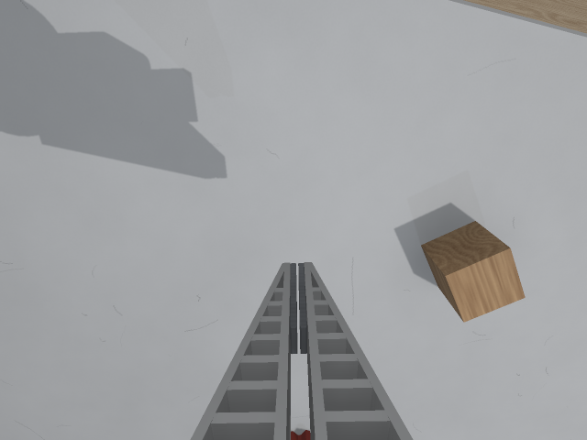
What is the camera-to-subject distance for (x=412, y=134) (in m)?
0.19

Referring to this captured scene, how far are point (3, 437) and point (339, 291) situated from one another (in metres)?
0.29

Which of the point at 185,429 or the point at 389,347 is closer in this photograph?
the point at 389,347

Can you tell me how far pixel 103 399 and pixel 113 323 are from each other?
7.3 cm

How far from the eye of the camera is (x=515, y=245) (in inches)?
8.67

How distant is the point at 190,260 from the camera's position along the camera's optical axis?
0.709 ft

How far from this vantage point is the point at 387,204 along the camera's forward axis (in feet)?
0.68

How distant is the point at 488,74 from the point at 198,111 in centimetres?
15.0

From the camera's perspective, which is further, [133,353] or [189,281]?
[133,353]

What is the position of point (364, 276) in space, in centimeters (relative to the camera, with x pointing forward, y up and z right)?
(22.5, -3.6, 4.6)

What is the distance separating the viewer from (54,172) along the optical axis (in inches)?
7.53

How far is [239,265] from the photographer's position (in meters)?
0.22

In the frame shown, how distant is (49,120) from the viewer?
0.18m

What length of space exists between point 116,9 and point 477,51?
175 millimetres

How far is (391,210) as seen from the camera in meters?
0.21

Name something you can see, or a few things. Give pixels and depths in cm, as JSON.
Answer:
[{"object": "cube", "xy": [473, 270], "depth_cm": 18.5}]

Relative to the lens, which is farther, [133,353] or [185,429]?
[185,429]

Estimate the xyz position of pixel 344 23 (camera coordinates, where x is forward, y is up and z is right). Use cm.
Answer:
(16.8, 9.4, 2.4)
